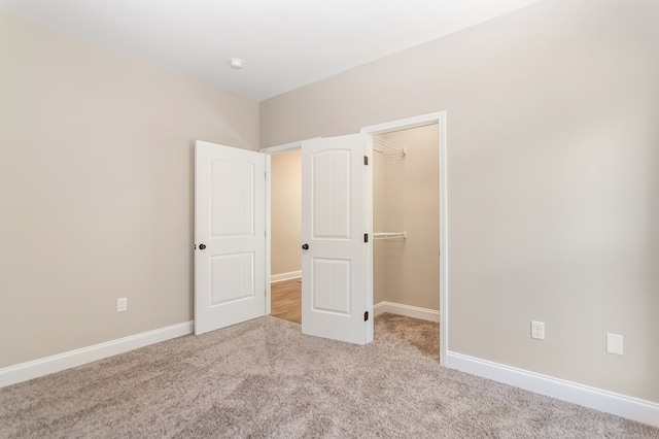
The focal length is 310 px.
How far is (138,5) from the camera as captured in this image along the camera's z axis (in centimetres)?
224

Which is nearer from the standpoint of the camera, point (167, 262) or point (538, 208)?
point (538, 208)

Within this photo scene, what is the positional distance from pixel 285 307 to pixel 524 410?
301 centimetres

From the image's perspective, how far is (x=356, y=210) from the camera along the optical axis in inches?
118

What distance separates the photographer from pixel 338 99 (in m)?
3.28

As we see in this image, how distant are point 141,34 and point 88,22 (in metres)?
0.36

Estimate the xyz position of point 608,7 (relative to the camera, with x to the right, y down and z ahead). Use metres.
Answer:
(1.73, -1.32, 1.94)

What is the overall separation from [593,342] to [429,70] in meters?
2.32

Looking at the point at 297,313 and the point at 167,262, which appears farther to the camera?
the point at 297,313

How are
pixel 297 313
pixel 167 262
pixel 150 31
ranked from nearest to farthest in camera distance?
pixel 150 31
pixel 167 262
pixel 297 313

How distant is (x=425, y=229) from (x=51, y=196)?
12.0 feet

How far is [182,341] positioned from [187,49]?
2.78 m

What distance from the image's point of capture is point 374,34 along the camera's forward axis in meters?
2.59

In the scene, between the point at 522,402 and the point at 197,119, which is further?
the point at 197,119

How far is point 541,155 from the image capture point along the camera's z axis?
7.06 feet

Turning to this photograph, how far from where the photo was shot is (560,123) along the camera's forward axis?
2.08 m

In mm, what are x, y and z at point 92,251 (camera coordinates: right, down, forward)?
(-2056, 281, 2697)

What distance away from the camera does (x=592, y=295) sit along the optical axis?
198 cm

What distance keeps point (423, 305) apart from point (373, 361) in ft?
4.68

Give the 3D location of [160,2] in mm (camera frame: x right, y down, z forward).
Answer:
(-1201, -1536, 2207)

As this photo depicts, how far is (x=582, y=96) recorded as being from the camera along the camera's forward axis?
2020 mm

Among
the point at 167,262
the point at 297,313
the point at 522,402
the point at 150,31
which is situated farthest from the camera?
the point at 297,313

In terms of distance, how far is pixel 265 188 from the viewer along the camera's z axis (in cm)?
397
